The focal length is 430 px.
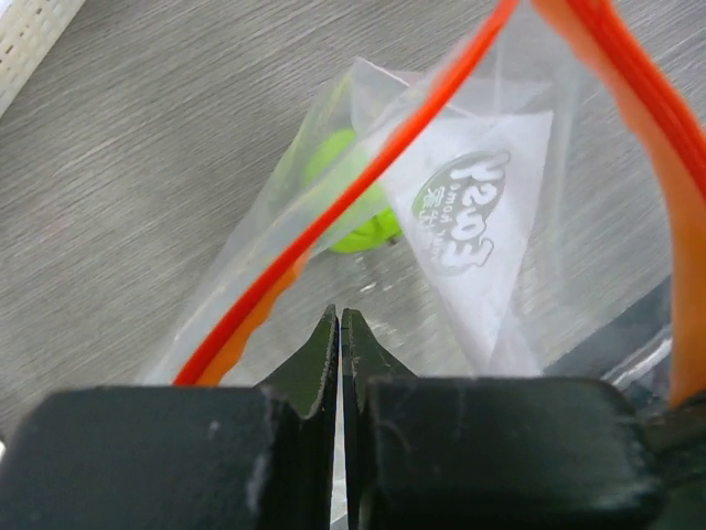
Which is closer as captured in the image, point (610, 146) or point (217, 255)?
point (217, 255)

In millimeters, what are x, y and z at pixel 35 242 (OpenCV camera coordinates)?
(-186, -15, 250)

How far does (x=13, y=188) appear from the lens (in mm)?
248

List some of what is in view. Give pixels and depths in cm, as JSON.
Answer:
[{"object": "zip-top bag", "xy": [474, 276], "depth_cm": 30.7}, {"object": "green apple", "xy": [359, 210], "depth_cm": 26.9}]

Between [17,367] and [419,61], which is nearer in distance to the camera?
[17,367]

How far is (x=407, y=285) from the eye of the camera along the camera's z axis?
29.5cm

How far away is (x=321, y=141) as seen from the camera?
28.0 centimetres

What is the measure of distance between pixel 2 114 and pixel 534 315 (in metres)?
0.373

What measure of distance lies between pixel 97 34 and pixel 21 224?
0.396 ft

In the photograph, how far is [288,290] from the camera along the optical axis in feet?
0.915

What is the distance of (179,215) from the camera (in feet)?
0.871

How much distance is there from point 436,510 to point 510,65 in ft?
1.152

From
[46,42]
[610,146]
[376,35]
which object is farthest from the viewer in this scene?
[610,146]

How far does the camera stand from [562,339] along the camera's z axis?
0.337 m

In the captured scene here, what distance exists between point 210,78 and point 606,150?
0.292m

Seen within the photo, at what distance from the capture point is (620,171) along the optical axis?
0.332 m

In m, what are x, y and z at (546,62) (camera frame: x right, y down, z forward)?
(0.145, -0.154, 0.323)

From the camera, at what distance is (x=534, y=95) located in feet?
1.071
